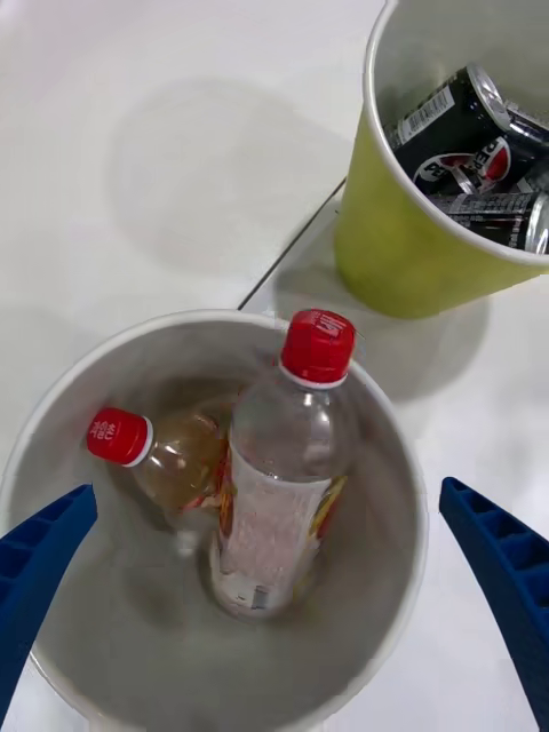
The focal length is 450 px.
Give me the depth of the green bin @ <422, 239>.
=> approximately 26.8 cm
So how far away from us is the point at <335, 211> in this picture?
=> approximately 48.5 cm
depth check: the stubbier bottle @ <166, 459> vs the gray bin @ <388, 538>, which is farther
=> the stubbier bottle
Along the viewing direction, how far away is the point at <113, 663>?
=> approximately 22.9 cm
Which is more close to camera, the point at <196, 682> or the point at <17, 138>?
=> the point at <196, 682>
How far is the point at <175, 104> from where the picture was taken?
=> approximately 47.9 cm
